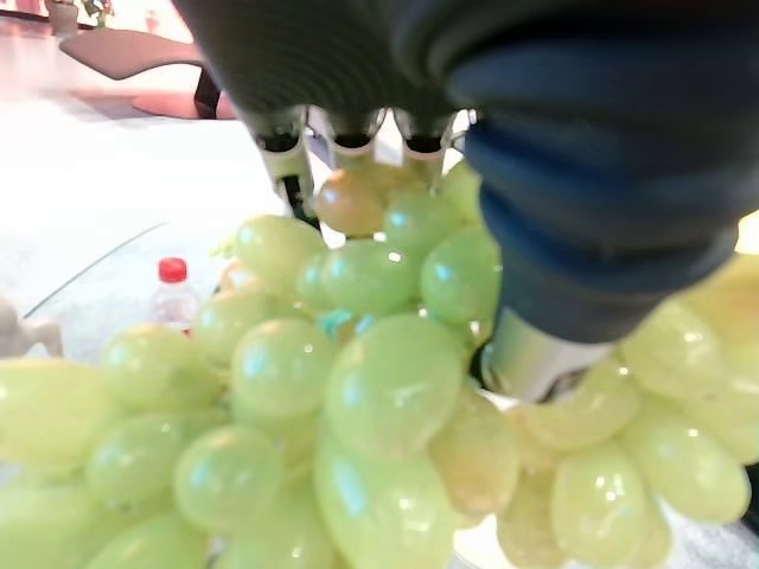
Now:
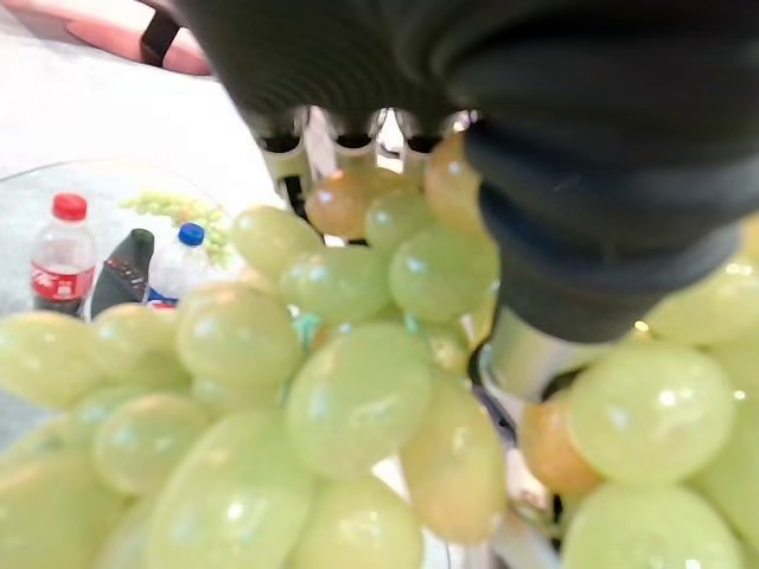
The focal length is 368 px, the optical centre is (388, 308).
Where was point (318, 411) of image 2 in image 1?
moved
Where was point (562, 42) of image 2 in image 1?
on the gripper
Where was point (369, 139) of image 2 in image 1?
on the gripper
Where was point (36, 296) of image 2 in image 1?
hidden
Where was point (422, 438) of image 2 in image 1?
moved
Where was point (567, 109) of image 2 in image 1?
on the gripper
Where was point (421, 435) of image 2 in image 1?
moved
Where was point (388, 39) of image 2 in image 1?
on the gripper
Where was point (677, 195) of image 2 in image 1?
on the gripper
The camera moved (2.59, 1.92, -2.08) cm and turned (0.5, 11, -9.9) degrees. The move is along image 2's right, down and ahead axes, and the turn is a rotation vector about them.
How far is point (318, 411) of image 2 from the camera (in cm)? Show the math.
Match in image 1: it moved, so can't triangulate
Depth by eye ~ 7.4 cm
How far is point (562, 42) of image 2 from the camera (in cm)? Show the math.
Match in image 1: it moves with the camera, so can't triangulate
Depth by eye ~ 4.4 cm
